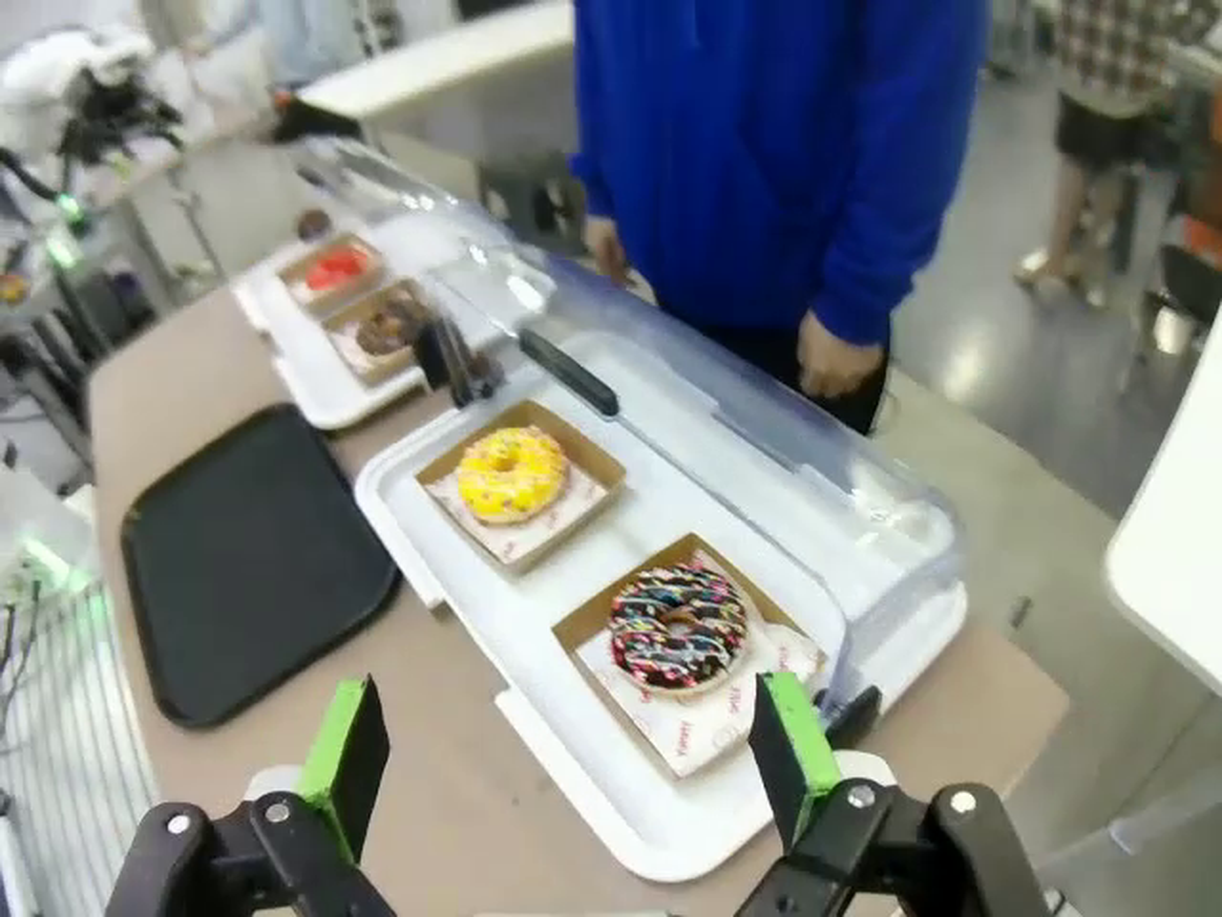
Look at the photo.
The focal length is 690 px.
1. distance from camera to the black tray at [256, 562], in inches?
Approx. 23.1 in.
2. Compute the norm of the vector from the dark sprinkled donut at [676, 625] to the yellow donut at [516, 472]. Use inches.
Approx. 7.6 in.
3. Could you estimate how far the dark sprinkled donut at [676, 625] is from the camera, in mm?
Approx. 445 mm.
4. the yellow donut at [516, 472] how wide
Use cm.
Approx. 9.0 cm.
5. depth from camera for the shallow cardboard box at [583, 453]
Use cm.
Approx. 57.8 cm.
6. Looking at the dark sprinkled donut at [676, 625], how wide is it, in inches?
Approx. 3.5 in.
